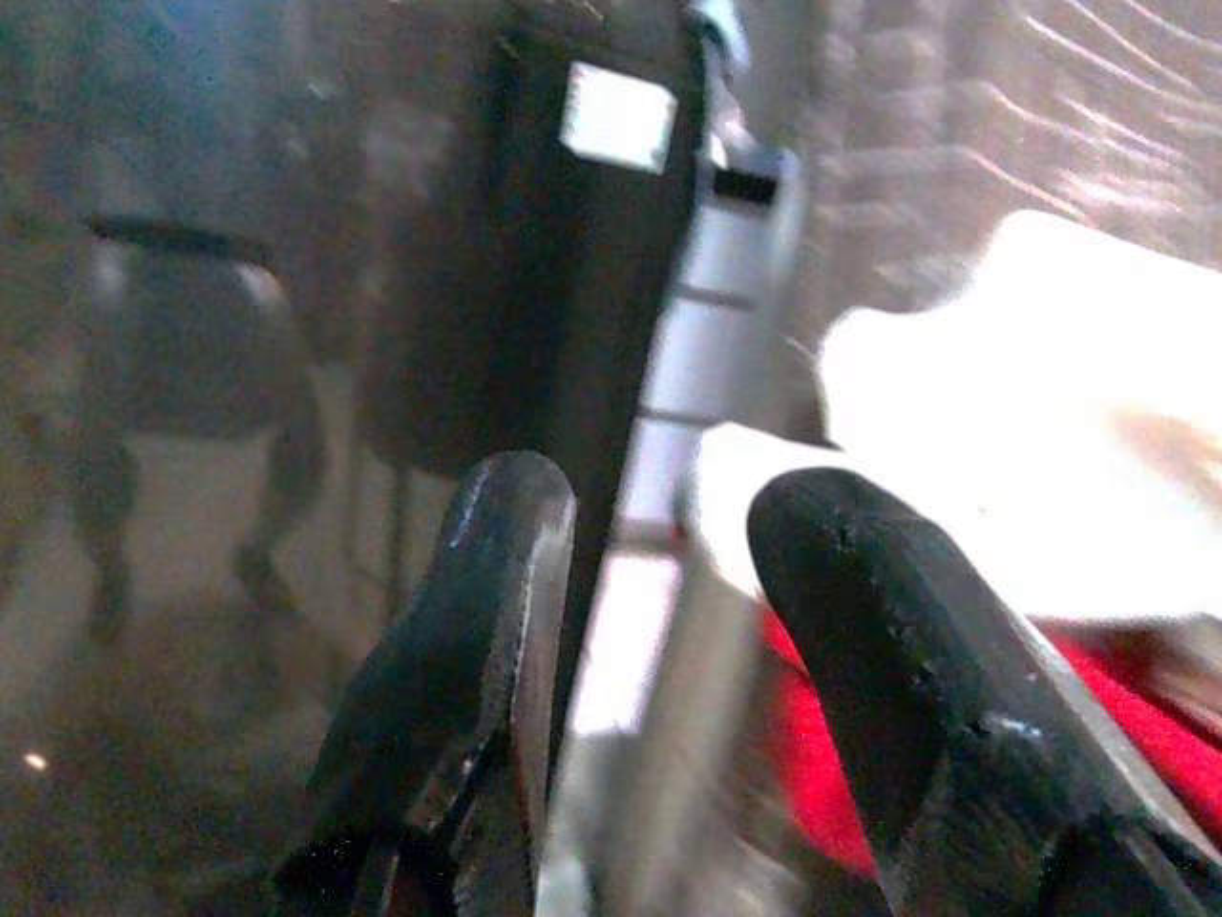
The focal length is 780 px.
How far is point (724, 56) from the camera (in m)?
0.48
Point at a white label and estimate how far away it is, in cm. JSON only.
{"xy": [617, 115], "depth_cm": 47.7}
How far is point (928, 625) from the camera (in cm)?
6.4
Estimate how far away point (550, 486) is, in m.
0.09
